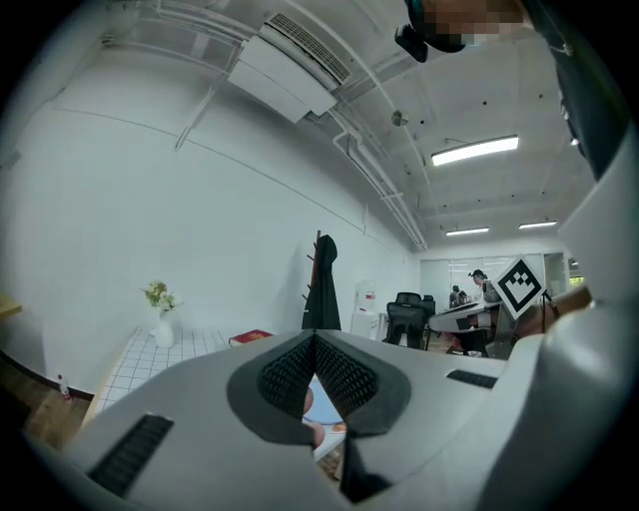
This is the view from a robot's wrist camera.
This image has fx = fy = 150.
Can you tell how far the surface at column 422, row 244 is from the camera?
a. 20.81 metres
b. 4.33 metres
c. 9.50 metres
d. 45.58 metres
b
Work out how far the surface at column 289, row 295 is from the camera's viewpoint.
a. 3.97 metres
b. 2.36 metres
c. 1.40 metres
d. 0.83 metres
c
What's the spatial distance between the surface at column 411, row 279 and the surface at column 378, row 151?
a. 2.19 metres
b. 1.06 metres
c. 4.52 metres
c
The surface at column 422, row 244 is how far from the surface at column 259, row 138?
a. 5.18 metres
b. 2.49 metres
a
